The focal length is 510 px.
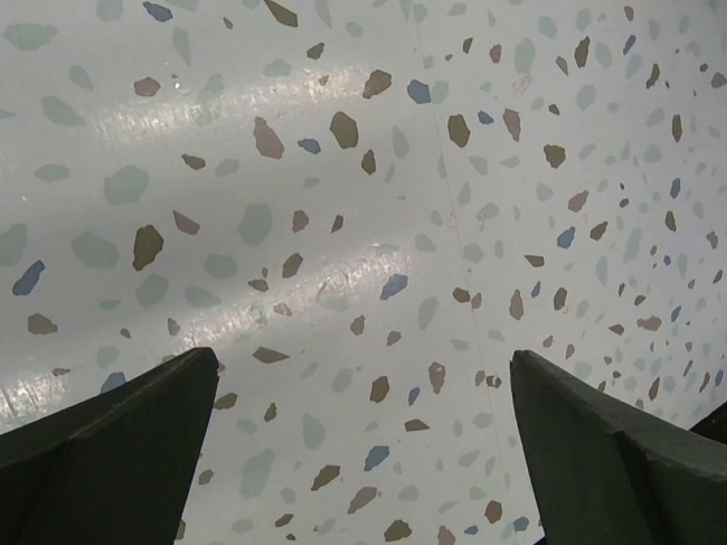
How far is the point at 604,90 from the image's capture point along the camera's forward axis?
0.33 meters

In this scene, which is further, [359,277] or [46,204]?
[359,277]

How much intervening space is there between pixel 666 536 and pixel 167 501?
100 mm

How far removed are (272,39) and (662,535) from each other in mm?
241

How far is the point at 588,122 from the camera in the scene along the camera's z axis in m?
0.33

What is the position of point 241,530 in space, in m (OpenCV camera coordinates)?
(-0.065, 0.136, 0.270)

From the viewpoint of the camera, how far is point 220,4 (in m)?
0.23

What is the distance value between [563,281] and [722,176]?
19.4 centimetres

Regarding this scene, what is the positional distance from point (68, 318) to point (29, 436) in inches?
6.03

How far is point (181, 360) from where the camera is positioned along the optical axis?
13.0 cm

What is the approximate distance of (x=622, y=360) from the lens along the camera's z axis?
38.4 centimetres

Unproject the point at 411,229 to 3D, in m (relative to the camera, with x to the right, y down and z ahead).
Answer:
(0.027, -0.024, 0.286)

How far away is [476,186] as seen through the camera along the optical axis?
30.1cm

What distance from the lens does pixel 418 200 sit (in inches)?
11.23

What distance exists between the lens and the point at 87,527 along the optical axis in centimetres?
8.6

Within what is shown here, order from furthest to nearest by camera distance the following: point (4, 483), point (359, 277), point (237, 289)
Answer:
1. point (359, 277)
2. point (237, 289)
3. point (4, 483)

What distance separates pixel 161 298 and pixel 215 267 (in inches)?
1.08

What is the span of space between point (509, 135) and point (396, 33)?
3.66 inches

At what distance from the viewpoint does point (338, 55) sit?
254 mm

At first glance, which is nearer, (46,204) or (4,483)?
(4,483)

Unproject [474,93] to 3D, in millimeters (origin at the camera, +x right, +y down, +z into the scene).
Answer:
(64, -104, 290)

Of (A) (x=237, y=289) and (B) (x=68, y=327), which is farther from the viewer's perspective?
(A) (x=237, y=289)

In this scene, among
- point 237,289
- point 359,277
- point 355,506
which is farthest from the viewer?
point 355,506
